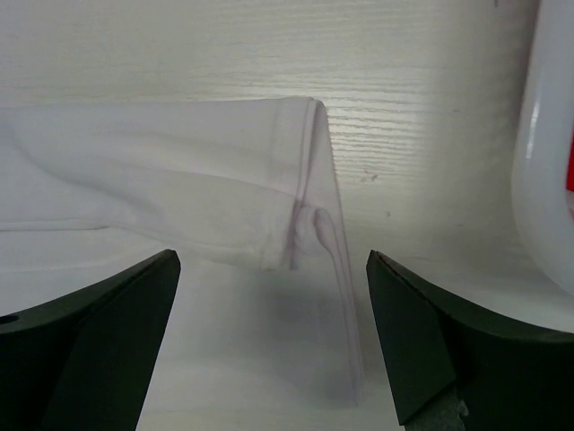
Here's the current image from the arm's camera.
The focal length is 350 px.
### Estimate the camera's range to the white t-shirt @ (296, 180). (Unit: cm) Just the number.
21.3

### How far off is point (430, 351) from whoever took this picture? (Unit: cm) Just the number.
8.6

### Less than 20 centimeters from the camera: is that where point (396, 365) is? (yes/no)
Yes.

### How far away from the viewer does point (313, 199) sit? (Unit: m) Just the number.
0.212

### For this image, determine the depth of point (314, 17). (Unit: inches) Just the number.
7.9

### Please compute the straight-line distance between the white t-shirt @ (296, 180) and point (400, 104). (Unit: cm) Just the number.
7.3

